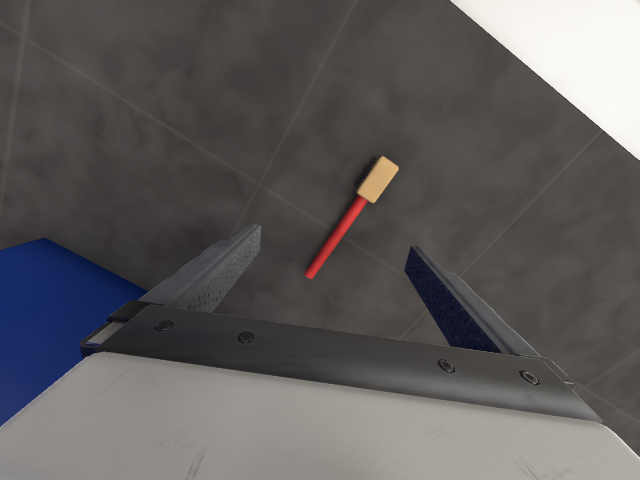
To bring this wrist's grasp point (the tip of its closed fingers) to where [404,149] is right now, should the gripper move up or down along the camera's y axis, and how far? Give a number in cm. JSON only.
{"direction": "up", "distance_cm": 9.7}

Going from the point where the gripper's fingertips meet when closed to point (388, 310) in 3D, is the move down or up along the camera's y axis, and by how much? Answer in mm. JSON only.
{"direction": "down", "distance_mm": 81}

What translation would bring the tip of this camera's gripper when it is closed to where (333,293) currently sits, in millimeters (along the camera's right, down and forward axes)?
(5, 59, 86)

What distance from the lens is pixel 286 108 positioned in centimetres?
22.9

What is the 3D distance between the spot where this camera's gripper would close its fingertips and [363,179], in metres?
0.079

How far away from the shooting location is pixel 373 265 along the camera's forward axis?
0.278 m

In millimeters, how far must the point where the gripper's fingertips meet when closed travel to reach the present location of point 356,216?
58

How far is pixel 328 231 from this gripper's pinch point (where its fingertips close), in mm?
62

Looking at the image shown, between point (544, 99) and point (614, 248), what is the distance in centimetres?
18.2

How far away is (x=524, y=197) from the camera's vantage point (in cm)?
24.3

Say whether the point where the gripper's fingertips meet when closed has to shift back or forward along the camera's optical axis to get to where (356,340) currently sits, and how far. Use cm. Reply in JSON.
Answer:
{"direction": "back", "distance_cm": 13.4}

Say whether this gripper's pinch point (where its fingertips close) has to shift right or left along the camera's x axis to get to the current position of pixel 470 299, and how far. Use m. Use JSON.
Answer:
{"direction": "right", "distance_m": 0.069}

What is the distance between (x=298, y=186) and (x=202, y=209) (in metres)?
0.113

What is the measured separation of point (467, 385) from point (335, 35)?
0.861ft

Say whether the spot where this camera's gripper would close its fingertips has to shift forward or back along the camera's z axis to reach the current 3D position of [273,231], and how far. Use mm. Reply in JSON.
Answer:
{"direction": "forward", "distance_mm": 64}

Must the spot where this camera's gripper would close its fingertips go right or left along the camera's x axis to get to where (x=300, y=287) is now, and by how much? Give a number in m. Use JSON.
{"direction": "left", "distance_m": 0.036}

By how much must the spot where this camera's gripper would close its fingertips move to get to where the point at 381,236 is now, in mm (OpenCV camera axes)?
(57, -11, 58)

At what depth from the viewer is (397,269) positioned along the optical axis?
0.913 ft

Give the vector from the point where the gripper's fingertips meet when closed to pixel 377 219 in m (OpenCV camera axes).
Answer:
(0.051, -0.030, 0.052)

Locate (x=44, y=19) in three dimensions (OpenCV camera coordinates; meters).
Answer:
(-0.251, -0.201, 0.216)
